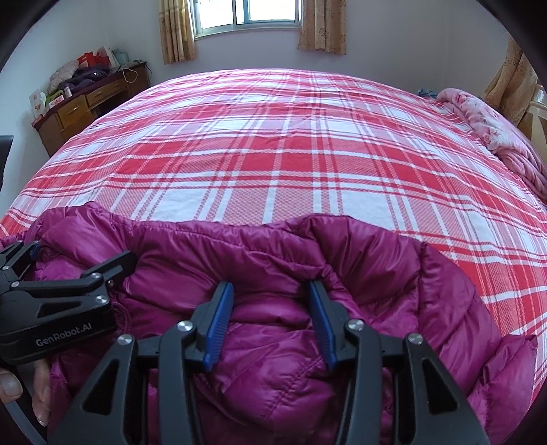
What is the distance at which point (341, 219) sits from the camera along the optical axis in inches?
4.71

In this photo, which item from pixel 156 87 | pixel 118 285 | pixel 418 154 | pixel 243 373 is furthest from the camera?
pixel 156 87

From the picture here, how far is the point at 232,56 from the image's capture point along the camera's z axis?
1291 mm

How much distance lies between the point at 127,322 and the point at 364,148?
0.28 meters

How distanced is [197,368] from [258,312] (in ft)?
0.16

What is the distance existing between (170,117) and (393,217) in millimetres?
392

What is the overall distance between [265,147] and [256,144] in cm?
1.2

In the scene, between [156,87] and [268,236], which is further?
[156,87]

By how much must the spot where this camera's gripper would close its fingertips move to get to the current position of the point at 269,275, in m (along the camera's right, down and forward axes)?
(0.000, -0.014, -0.016)

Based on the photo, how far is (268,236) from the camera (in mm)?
119

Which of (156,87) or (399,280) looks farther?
(156,87)

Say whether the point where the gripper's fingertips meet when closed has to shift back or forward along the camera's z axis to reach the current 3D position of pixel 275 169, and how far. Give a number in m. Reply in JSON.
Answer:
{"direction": "forward", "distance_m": 0.062}

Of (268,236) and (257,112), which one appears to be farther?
(257,112)

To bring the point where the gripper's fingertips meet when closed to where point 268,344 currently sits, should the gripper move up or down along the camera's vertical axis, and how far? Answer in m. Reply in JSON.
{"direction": "down", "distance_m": 0.019}

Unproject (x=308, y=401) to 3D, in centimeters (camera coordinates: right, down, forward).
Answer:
(1.8, 7.4, 7.0)

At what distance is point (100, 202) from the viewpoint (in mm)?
177

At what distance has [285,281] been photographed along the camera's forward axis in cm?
11.3

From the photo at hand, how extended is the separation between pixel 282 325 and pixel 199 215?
103 mm

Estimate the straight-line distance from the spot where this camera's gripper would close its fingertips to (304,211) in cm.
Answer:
6.5

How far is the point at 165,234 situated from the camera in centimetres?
12.3

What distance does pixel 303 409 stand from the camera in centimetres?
6.8

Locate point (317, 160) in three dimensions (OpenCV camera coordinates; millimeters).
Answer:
(52, -75, 200)

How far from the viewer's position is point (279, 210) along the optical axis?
6.17 inches

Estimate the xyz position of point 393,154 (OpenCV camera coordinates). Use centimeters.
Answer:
(15.7, -9.8, 21.2)

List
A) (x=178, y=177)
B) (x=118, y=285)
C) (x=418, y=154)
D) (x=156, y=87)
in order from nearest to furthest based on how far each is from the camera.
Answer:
(x=118, y=285) < (x=178, y=177) < (x=418, y=154) < (x=156, y=87)

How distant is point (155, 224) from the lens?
0.430 feet

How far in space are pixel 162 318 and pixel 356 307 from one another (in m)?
0.11
